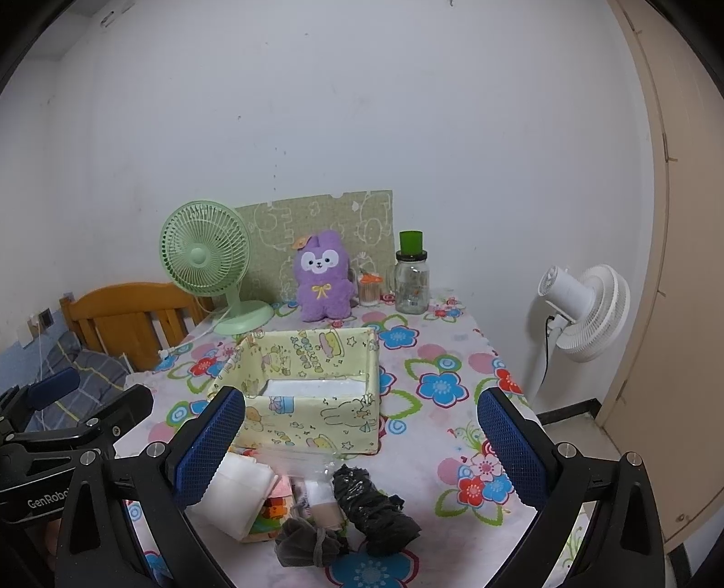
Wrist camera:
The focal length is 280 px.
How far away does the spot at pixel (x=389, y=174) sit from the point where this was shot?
Approx. 66.3 cm
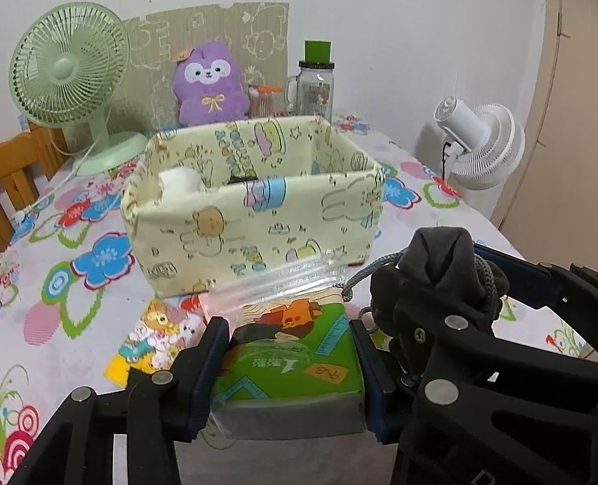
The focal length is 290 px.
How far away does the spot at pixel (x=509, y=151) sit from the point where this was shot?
Approx. 56.3 cm
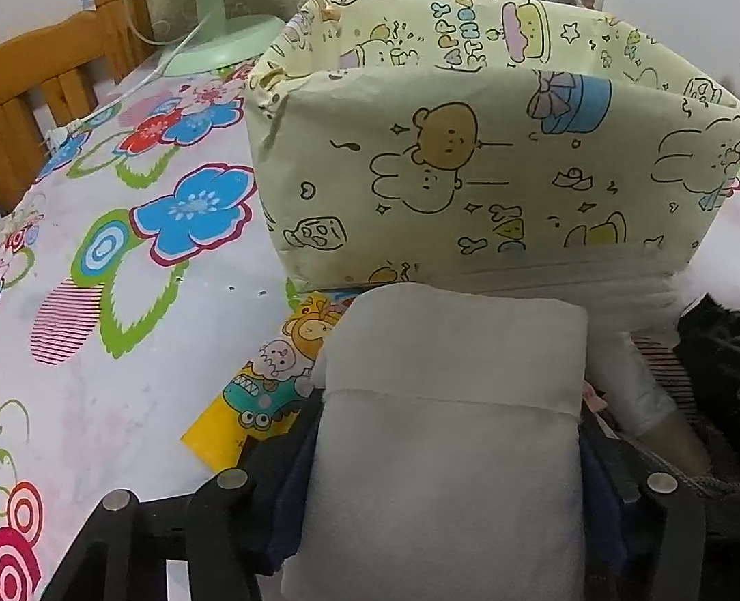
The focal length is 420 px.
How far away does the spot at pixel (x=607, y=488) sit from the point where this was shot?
Approx. 7.0 cm
